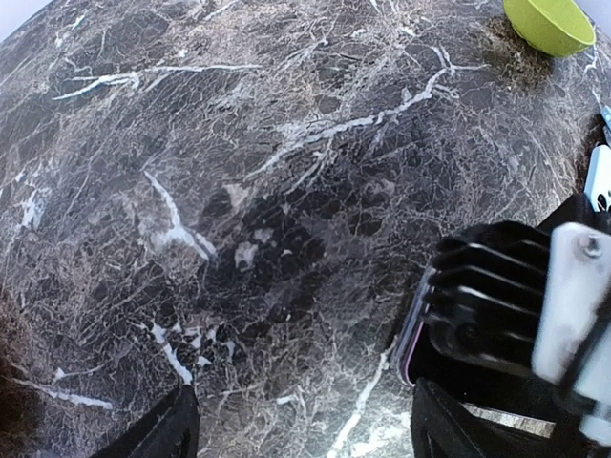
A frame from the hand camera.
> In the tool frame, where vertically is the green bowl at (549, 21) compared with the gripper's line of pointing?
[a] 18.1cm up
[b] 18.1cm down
[a]
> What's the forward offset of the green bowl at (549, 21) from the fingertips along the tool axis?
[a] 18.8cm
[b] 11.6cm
[a]
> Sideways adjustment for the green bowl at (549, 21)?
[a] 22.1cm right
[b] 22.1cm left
[a]
